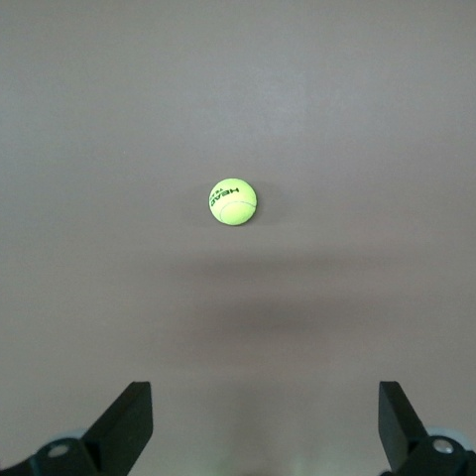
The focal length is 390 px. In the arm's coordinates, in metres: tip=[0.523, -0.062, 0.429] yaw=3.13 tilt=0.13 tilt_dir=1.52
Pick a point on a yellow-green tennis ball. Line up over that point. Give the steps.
Yellow-green tennis ball: pixel (233, 197)
Where the gripper would land: (285, 220)
Gap right in the image ~ -0.067 m
Gap up in the image ~ 0.042 m
Image right, in the arm's axes = (cos(yaw), sin(yaw)) = (cos(3.13), sin(3.13)) = (-1.000, 0.012)
Image up, in the arm's axes = (-sin(yaw), cos(yaw)) = (-0.012, -1.000)
Move = gap right * image right + gap up * image up = -0.067 * (-1.000, 0.012) + 0.042 * (-0.012, -1.000) = (0.066, -0.043) m
Target = tip + move = (0.523, -0.062) + (0.066, -0.043) = (0.589, -0.105) m
Distance to move = sqrt(0.066**2 + (-0.043)**2) = 0.079 m
Already lined up (within 0.02 m)? 0.079 >= 0.02, so no
